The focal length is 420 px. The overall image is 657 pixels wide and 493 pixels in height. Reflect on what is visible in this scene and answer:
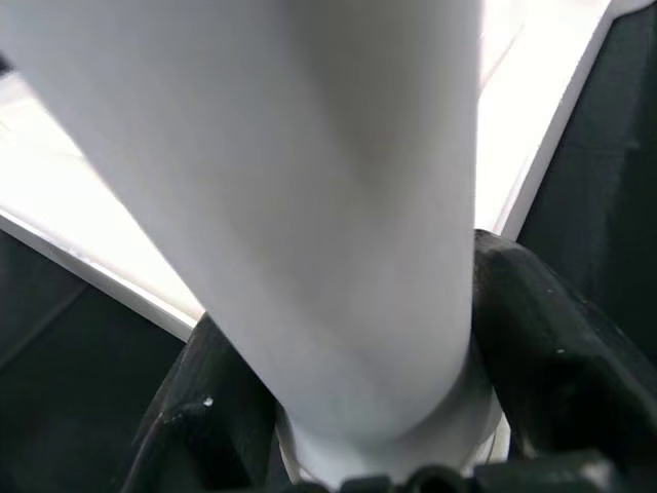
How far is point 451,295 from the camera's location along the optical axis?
0.188ft

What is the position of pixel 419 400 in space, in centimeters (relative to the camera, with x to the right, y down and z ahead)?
(1.3, 2.3, 6.1)

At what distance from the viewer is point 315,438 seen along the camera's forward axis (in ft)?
0.218

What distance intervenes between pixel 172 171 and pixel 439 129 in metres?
0.035

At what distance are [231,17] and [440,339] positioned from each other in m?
0.047

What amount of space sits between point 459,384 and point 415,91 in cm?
4.5

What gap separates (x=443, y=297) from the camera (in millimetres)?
56

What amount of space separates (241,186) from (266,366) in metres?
0.026

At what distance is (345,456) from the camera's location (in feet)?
0.219

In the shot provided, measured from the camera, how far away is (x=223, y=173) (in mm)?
52

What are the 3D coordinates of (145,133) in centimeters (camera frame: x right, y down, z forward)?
(-2.2, -1.3, 5.0)

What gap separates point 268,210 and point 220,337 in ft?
0.076

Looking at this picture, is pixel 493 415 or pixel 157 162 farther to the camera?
pixel 493 415

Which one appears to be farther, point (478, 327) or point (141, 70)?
point (478, 327)

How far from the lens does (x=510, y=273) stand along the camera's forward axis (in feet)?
0.211

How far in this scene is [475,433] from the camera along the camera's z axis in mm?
70

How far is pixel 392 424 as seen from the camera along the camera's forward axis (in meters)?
0.062

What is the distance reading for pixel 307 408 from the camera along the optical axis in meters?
0.061

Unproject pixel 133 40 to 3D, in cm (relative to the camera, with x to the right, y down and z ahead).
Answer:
(-2.0, -2.1, 4.3)

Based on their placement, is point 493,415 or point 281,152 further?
point 493,415

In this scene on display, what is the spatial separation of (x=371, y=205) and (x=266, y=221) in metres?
0.014
